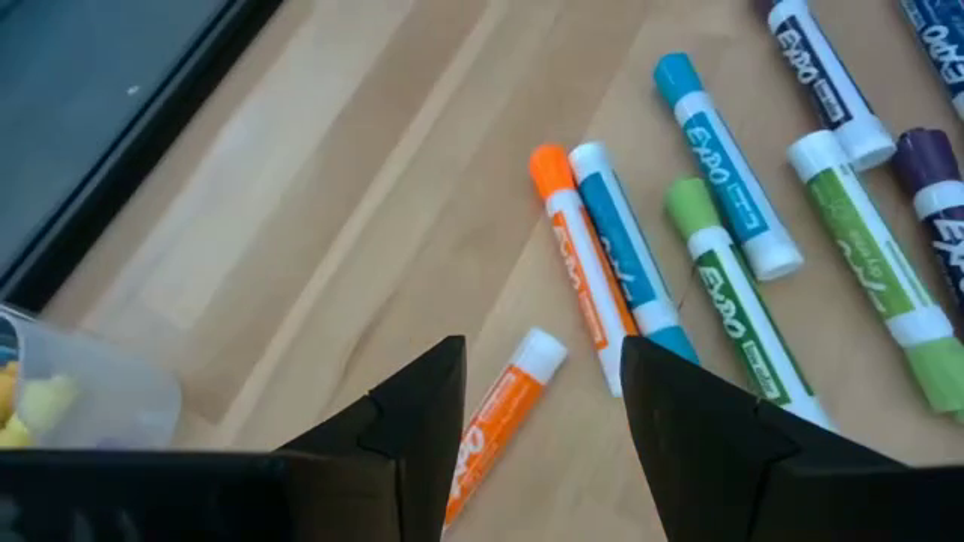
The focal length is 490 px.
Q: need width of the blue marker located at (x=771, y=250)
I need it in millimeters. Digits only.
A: 18
